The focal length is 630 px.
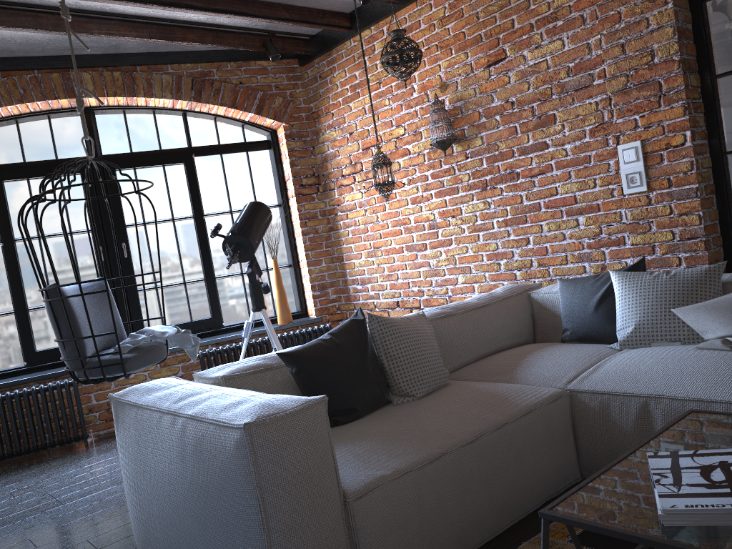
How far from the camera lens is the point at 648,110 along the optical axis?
10.4 feet

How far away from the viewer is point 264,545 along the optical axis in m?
1.58

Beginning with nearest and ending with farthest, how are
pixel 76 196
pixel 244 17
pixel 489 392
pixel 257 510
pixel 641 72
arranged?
pixel 257 510, pixel 489 392, pixel 641 72, pixel 244 17, pixel 76 196

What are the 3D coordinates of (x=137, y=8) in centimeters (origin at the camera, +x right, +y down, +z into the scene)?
(-143, -169, 397)

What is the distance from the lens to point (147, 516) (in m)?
2.04

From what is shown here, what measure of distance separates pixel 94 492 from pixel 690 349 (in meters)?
2.92

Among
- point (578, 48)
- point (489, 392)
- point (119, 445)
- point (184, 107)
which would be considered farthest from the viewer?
point (184, 107)

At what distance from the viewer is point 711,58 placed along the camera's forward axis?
3095 millimetres

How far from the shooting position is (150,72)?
15.7ft

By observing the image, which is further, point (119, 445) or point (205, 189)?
point (205, 189)

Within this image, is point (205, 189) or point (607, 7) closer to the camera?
point (607, 7)

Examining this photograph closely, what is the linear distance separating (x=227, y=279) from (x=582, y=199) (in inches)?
1567

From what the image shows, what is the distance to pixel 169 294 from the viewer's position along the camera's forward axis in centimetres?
4104

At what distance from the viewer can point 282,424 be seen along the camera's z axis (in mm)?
1608

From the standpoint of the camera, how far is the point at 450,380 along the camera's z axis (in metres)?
2.86

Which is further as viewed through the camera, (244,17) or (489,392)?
(244,17)

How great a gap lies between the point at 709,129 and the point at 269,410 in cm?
269

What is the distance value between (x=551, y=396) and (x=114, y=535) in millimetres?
1893

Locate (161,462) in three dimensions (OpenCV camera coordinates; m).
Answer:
(-0.63, 0.56, 1.94)

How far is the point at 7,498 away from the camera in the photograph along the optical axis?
344 cm

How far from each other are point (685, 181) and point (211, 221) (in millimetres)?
40469

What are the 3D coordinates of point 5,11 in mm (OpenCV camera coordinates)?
(-2072, -1533, 3641)

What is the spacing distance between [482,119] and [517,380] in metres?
1.91
